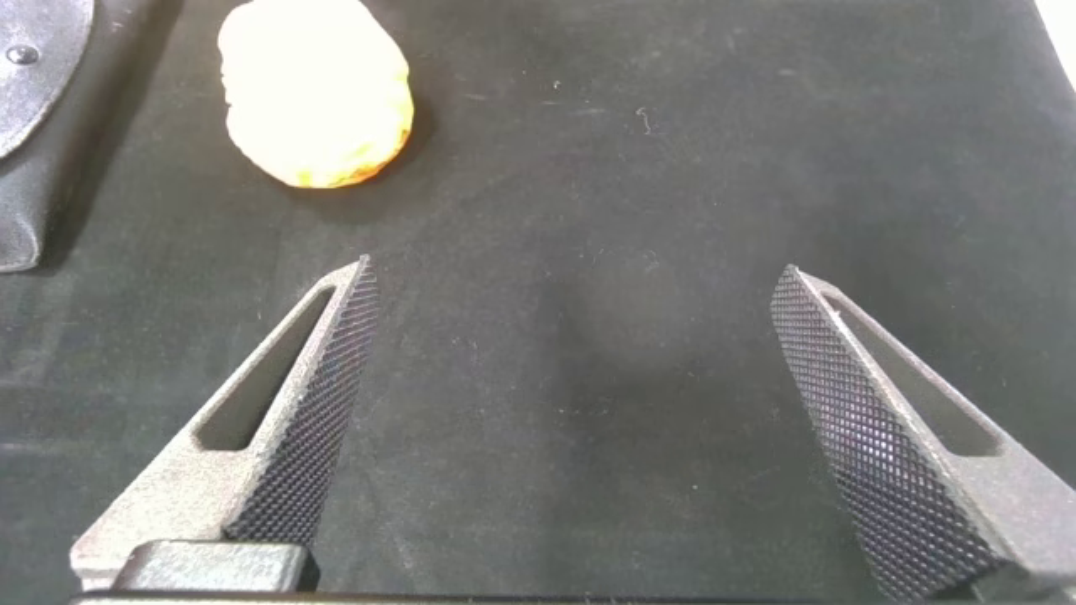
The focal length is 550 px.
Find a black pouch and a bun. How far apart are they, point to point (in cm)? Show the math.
Black pouch: at (41, 116), depth ≈ 22.2 cm
Bun: at (320, 93), depth ≈ 20.0 cm
Offset in the image plane ≈ 12.4 cm
Depth offset = 22.2 - 20.0 = 2.2 cm
Distance = √(offset in the image plane² + depth offset²) = √(12.4² + 2.2²) = 12.6 cm
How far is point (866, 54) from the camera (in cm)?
24.5
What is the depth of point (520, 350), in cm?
20.1
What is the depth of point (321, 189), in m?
0.23
